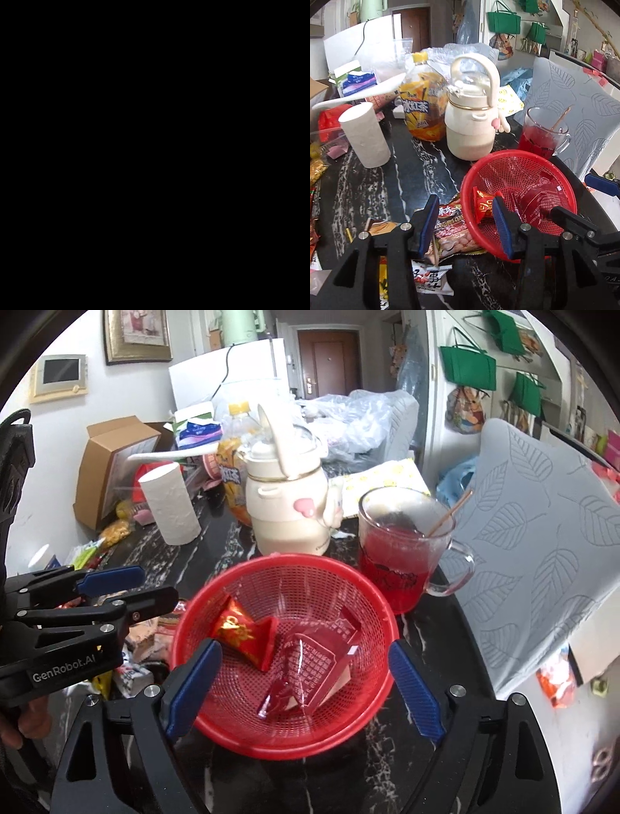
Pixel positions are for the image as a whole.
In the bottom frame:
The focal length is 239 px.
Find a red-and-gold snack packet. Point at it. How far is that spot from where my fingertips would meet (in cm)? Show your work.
Where the fingertips would meet: pixel (307, 640), depth: about 12.9 cm
Red-and-gold snack packet: pixel (243, 634), depth: about 19.7 cm
Ahead = object depth - fingertip depth = 19.7 - 12.9 = 6.8 cm
Right of the fingertips: about -5.5 cm
Down from the fingertips: about 1.5 cm
Total distance = sqrt(ahead^2 + right^2 + down^2) = sqrt(6.8^2 + (-5.5)^2 + 1.5^2) = 8.9 cm
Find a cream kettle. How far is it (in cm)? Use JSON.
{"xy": [291, 508], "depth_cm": 23.0}
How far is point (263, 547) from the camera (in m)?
0.285
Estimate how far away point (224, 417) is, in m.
0.534
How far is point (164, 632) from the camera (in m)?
0.193
